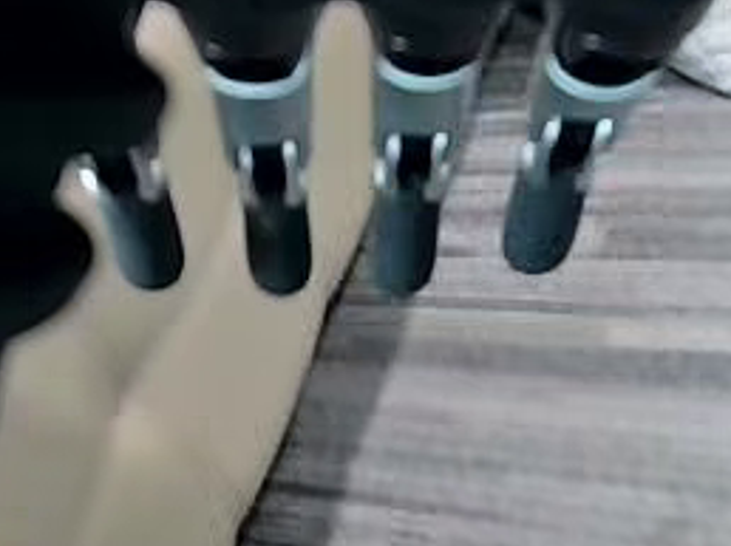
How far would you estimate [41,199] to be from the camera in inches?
2.56

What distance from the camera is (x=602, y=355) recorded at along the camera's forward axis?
0.65m

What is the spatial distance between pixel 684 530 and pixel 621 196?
30.5cm

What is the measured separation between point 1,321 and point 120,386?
461mm

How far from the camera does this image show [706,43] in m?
0.77

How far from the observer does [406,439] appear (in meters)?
0.65

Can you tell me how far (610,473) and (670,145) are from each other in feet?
1.03

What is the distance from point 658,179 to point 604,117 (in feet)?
2.12

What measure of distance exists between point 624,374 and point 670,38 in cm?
54.9

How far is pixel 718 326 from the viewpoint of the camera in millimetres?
630

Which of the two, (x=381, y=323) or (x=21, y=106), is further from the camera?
(x=381, y=323)

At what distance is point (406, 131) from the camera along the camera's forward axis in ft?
0.52

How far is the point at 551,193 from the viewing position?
151mm

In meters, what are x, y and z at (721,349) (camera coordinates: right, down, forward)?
(0.242, 0.053, 0.615)

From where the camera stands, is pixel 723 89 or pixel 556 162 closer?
pixel 556 162

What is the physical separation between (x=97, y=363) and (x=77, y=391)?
2.1cm

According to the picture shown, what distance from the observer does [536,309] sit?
0.69 metres

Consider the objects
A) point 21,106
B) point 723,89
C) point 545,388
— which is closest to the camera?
point 21,106

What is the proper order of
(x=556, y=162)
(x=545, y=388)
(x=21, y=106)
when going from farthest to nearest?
(x=545, y=388) → (x=556, y=162) → (x=21, y=106)

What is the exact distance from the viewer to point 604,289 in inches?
27.07

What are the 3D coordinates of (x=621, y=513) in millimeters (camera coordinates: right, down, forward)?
(162, 152, 551)

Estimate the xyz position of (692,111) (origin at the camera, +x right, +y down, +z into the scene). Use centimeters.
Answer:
(27.2, -13.1, 78.3)

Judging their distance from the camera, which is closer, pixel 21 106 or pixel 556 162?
pixel 21 106
